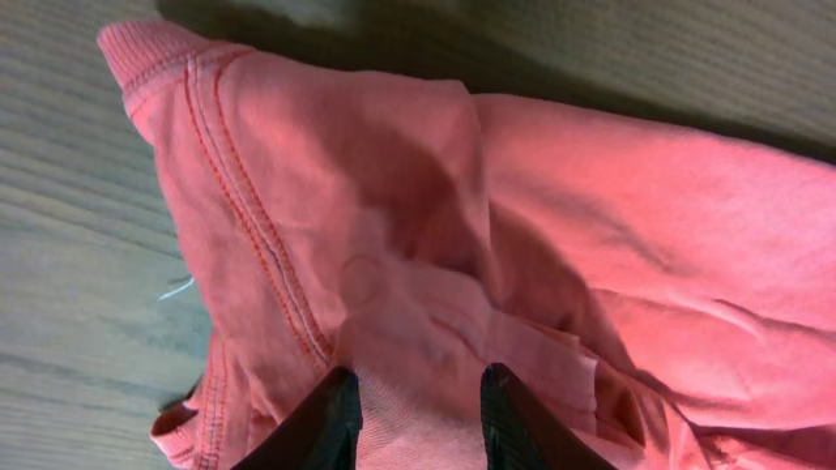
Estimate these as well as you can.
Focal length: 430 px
gap between jaw tips and the red cloth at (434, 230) in millimetres? No need to be exact.
Answer: 49mm
